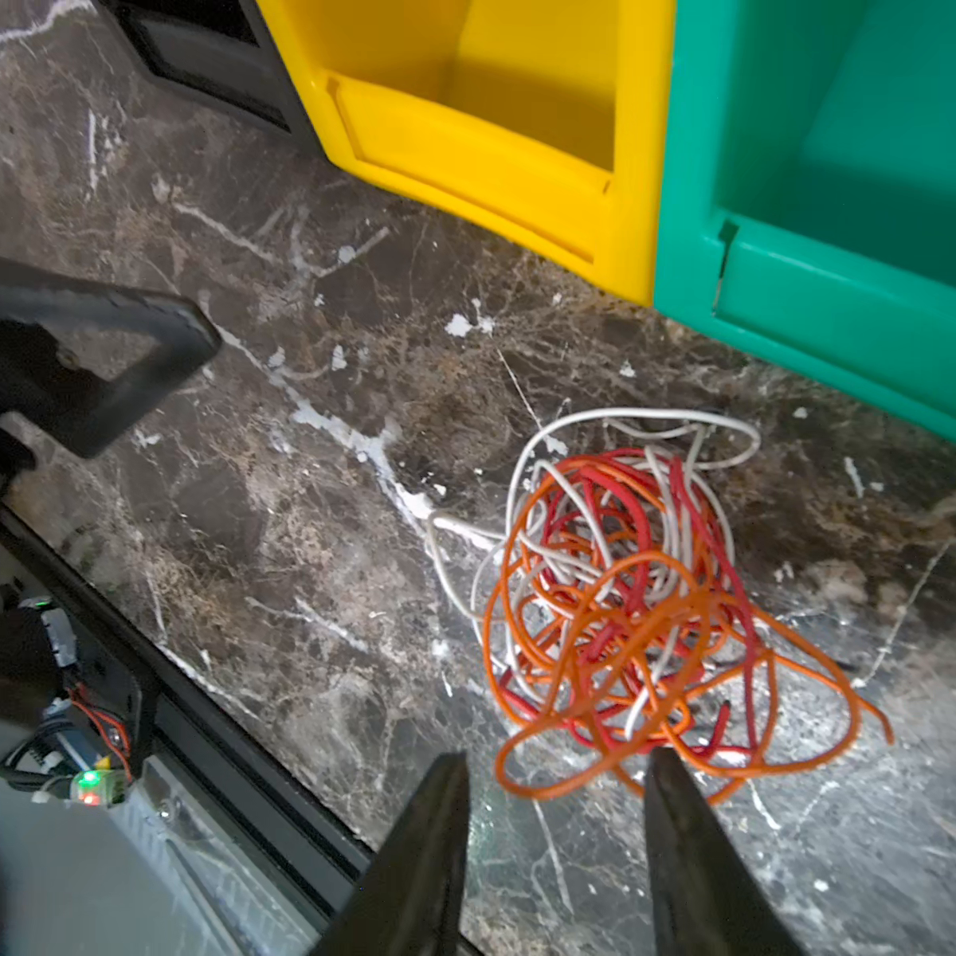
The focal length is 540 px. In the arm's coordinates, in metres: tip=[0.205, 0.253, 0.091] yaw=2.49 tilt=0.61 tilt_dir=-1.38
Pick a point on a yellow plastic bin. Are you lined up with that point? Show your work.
Yellow plastic bin: at (421, 71)
Going straight down, the gripper lands at: (650, 667)
Offset right in the image ~ -0.082 m
Offset up in the image ~ 0.167 m
Image right, in the arm's axes = (cos(yaw), sin(yaw)) = (cos(2.49), sin(2.49)) = (-0.795, 0.606)
Image up, in the arm's axes = (-sin(yaw), cos(yaw)) = (-0.606, -0.795)
Move = offset right * image right + offset up * image up = -0.082 * (-0.795, 0.606) + 0.167 * (-0.606, -0.795) = (-0.036, -0.182) m
Target = tip + move = (0.205, 0.253) + (-0.036, -0.182) = (0.169, 0.071) m
Distance to move = sqrt((-0.036)**2 + (-0.182)**2) = 0.186 m
Lined up (within 0.02 m)? 0.186 >= 0.02, so no
